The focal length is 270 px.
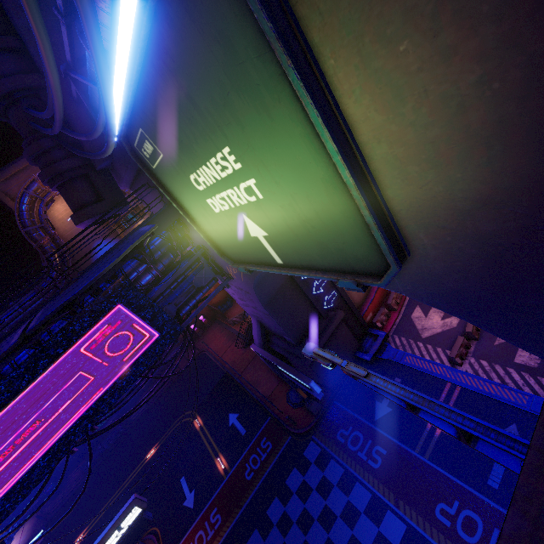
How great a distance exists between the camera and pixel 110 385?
39.9ft

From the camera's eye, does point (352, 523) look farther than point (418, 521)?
Yes

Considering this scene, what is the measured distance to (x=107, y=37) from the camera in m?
7.05

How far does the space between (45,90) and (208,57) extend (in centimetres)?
1203

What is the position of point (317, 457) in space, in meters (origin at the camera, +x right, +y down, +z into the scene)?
(2.74, 11.18, 16.38)

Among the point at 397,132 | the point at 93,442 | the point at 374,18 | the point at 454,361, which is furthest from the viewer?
the point at 93,442

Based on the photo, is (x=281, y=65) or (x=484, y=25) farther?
(x=281, y=65)

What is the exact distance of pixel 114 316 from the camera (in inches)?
450

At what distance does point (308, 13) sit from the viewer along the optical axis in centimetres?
328

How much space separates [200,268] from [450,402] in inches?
602

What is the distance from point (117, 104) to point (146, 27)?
2.10 m

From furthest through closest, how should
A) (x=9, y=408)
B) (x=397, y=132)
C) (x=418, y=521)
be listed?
(x=418, y=521), (x=9, y=408), (x=397, y=132)

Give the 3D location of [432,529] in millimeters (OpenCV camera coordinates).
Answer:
(6760, 10849, 11477)

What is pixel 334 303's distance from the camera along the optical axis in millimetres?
18797

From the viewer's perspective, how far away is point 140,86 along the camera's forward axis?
568 cm

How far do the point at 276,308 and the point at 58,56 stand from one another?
15.1 meters

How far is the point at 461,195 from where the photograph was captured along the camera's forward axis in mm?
3693

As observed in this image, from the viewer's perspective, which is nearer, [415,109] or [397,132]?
[415,109]

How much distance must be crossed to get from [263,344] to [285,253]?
46.5 feet

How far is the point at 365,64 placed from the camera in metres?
3.28

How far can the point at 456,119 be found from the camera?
3098 mm

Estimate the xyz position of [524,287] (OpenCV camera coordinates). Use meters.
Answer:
(3.79, 0.24, 4.08)

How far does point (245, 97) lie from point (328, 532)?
60.3 ft
